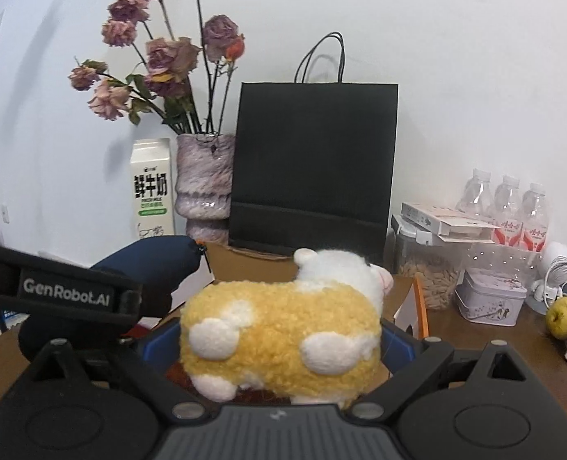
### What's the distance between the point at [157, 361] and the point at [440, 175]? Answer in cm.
52.7 centimeters

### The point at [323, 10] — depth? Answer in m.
0.464 meters

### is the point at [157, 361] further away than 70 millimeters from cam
yes

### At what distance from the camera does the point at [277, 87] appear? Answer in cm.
43.8 centimeters

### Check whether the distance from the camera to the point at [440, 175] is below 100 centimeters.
yes

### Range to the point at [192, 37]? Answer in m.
0.552 meters

